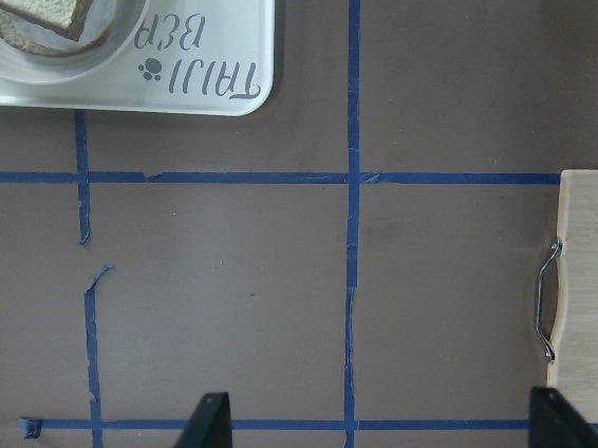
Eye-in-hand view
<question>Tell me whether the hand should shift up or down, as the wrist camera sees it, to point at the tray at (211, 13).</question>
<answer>Up</answer>
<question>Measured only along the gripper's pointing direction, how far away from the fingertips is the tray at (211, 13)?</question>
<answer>286 mm</answer>
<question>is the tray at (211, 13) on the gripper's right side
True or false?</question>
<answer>False</answer>
